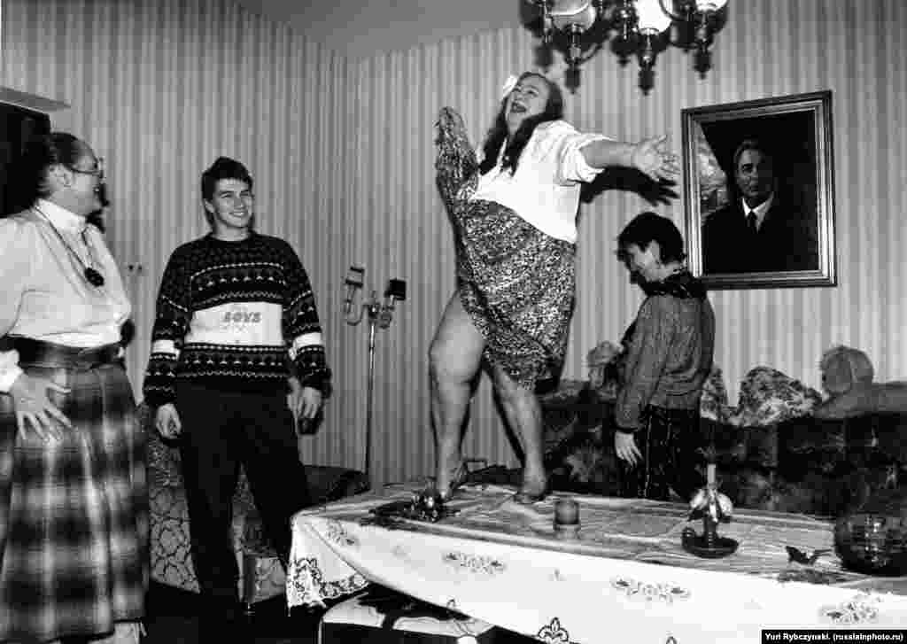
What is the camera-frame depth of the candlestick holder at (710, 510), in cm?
165.6
